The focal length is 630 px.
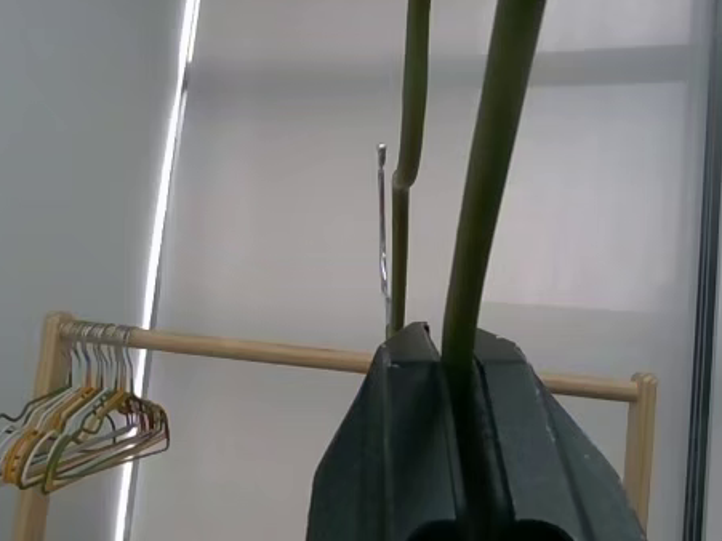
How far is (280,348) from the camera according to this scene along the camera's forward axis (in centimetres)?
81.4

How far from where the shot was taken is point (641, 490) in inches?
29.49

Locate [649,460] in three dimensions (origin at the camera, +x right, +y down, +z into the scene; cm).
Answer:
(35.5, 23.5, 75.1)

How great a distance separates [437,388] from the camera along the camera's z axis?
72 millimetres

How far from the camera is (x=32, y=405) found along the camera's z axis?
0.78 m

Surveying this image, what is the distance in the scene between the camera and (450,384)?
7.3 cm

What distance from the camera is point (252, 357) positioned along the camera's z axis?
32.39 inches

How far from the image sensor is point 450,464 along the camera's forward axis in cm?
6.3

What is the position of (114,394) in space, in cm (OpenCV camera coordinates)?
(-32.3, 16.3, 82.2)

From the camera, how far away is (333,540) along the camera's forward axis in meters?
0.06

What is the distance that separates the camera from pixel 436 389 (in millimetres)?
71

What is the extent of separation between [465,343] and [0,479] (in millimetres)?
761

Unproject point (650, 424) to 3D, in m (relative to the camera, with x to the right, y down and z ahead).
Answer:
(0.356, 0.191, 0.753)
